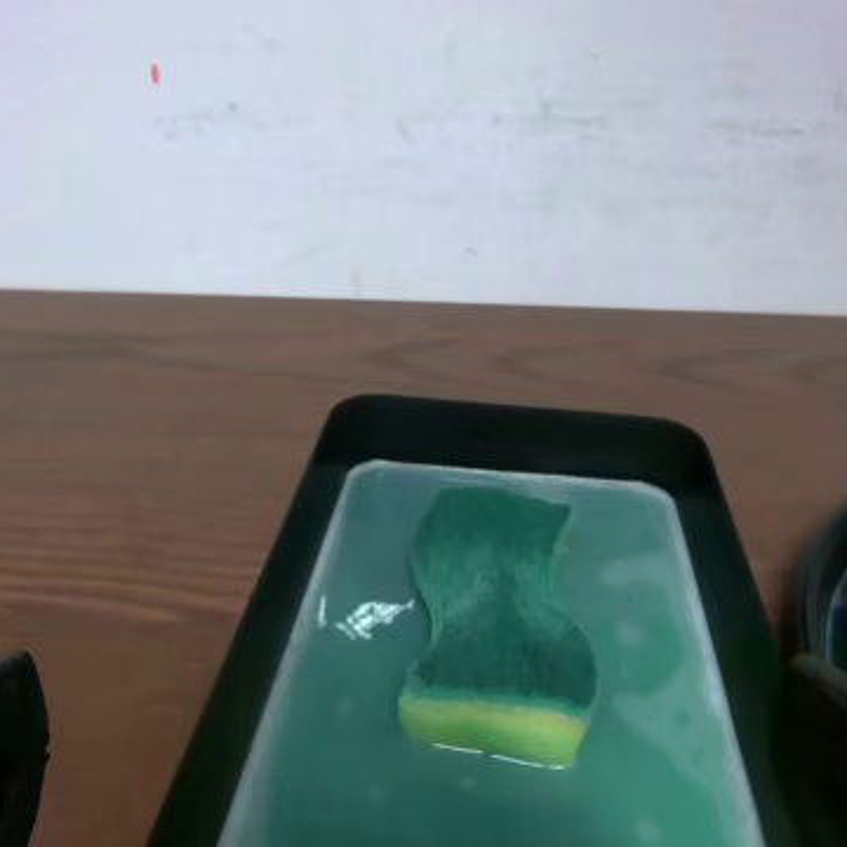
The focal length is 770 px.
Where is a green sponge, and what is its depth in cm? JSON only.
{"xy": [499, 690], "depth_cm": 25.8}
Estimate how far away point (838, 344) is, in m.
0.564
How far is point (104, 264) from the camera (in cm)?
60.6
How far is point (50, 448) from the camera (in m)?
0.431
